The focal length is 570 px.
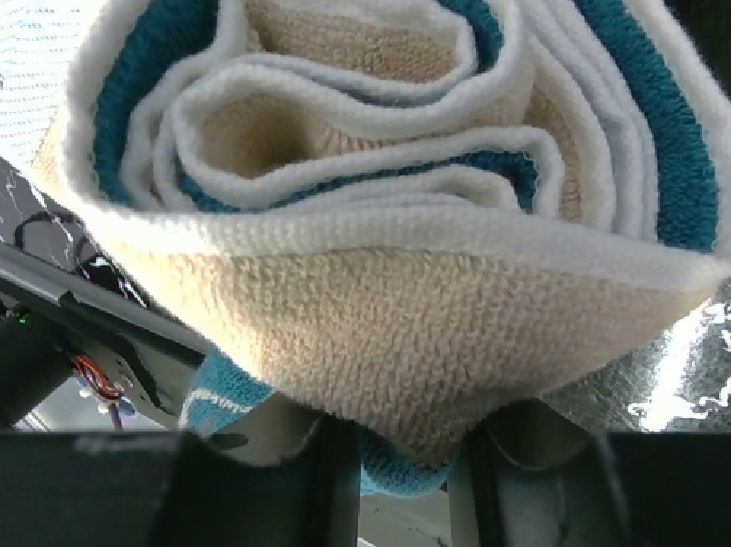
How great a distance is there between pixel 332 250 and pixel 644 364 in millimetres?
123

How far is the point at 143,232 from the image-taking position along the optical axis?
7.0cm

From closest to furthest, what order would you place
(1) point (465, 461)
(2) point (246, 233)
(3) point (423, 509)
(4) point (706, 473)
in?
(4) point (706, 473) → (2) point (246, 233) → (1) point (465, 461) → (3) point (423, 509)

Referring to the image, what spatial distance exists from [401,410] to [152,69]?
0.06 meters

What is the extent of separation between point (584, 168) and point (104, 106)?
0.216 feet

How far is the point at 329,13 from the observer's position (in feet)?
0.25

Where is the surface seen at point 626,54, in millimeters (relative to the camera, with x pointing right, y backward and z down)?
(40, -83, -33)

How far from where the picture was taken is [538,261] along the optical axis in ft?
0.22

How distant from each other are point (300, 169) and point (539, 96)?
0.04 m

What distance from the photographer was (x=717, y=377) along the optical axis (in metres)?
0.14

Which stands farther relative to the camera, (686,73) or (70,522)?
(686,73)

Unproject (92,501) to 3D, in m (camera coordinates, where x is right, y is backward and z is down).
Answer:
(-0.015, -0.033, 0.013)

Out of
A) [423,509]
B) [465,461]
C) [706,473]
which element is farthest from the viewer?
[423,509]

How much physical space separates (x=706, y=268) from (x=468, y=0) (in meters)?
0.05

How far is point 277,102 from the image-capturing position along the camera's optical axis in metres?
0.07

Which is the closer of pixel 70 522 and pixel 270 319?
pixel 70 522

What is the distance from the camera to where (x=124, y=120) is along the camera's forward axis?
0.256 feet

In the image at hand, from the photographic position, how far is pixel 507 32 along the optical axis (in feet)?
0.24

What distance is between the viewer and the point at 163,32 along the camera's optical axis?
0.257 feet

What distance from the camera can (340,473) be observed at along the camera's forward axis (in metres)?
0.10

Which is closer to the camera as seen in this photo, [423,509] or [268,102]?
[268,102]

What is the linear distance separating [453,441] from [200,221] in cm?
4.9

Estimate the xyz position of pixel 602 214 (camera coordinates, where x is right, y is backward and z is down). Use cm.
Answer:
(3.4, -7.9, -0.8)
